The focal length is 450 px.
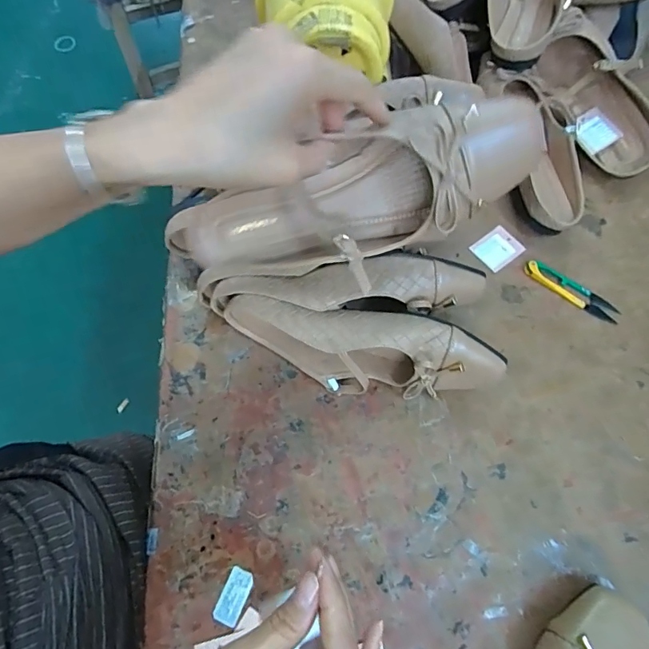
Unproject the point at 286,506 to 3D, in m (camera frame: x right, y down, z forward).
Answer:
(-0.033, 0.158, 0.394)

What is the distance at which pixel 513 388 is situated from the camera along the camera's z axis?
0.439 metres

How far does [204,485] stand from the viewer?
1.312 feet

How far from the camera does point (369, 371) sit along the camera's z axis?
432mm

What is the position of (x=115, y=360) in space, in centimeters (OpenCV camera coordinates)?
(-54.9, 9.3, 118.9)

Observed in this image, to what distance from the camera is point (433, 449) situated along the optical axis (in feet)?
1.366

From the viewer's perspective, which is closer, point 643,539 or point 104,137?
point 104,137

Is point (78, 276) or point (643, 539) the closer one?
point (643, 539)

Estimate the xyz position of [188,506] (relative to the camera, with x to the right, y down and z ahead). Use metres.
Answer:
(-0.118, 0.158, 0.392)

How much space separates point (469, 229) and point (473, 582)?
34.7 cm

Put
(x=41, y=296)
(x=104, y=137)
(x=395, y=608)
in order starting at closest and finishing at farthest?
1. (x=104, y=137)
2. (x=395, y=608)
3. (x=41, y=296)

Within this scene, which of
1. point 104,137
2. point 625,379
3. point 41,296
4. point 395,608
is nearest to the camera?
point 104,137

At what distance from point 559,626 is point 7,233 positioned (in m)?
0.477

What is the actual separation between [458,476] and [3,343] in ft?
3.896

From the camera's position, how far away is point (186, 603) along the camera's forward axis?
14.43 inches

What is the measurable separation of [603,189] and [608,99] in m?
0.106

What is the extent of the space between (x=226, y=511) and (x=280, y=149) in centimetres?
30.1

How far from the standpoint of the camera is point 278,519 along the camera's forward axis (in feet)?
1.281

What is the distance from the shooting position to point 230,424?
1.382 feet

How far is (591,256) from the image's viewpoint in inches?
19.44

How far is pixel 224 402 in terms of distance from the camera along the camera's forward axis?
1.404 feet

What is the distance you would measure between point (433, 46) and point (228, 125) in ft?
1.243
